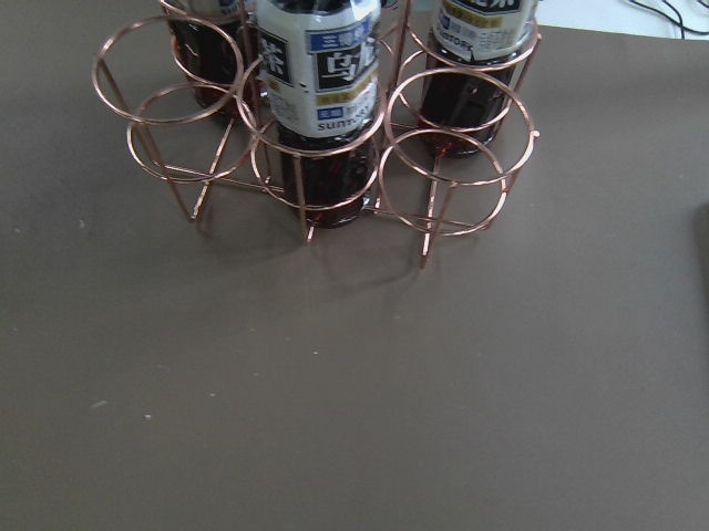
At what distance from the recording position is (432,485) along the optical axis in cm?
32.8

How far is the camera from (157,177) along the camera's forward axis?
1.346 feet

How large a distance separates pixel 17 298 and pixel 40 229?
0.055 m

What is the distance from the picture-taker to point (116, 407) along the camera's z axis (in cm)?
33.8

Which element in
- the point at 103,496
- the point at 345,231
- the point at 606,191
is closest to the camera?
the point at 103,496

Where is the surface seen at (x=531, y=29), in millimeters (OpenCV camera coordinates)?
(114, -155, 332)

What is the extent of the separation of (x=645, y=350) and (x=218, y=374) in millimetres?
303

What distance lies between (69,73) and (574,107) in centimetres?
44.7

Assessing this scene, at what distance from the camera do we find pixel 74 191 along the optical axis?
401mm

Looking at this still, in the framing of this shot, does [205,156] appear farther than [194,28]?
Yes

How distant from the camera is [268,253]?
0.388m

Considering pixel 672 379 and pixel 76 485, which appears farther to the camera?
pixel 672 379

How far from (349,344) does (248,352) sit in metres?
0.070

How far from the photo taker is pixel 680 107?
0.469m

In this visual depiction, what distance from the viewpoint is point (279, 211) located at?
0.403 m

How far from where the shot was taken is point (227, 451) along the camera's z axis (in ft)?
1.083

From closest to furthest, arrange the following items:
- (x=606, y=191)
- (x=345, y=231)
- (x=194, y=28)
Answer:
(x=194, y=28), (x=345, y=231), (x=606, y=191)

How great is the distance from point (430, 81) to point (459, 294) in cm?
15.8

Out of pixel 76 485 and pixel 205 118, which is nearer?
pixel 76 485

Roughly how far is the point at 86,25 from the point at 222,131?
178 millimetres

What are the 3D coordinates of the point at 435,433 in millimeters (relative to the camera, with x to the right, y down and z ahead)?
(53, 109, 341)

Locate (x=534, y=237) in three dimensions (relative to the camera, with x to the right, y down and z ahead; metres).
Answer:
(0.141, -0.025, 0.405)

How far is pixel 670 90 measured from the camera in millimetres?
478
